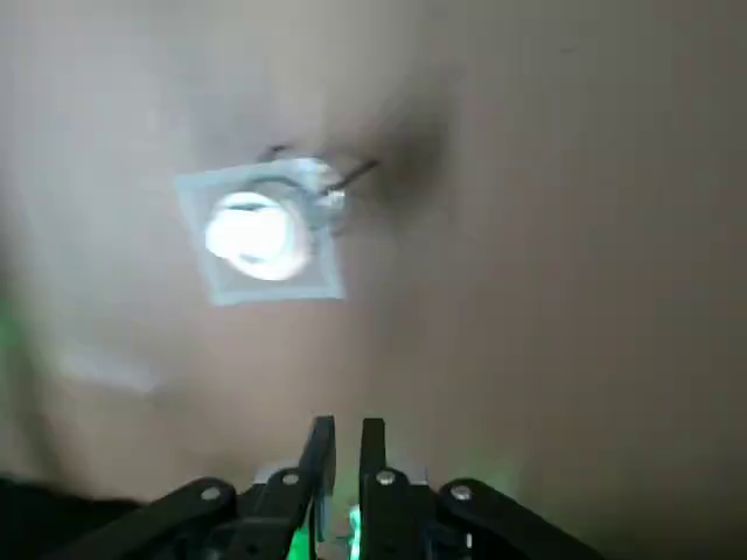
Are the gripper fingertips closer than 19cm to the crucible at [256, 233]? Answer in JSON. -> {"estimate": false}
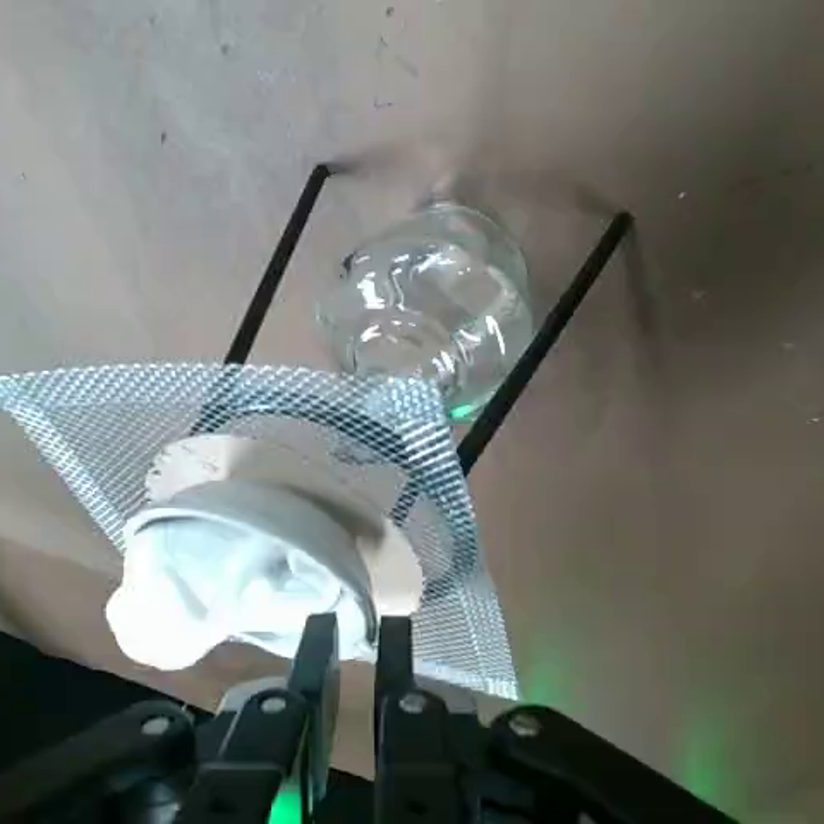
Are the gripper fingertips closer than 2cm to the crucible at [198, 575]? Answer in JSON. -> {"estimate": false}
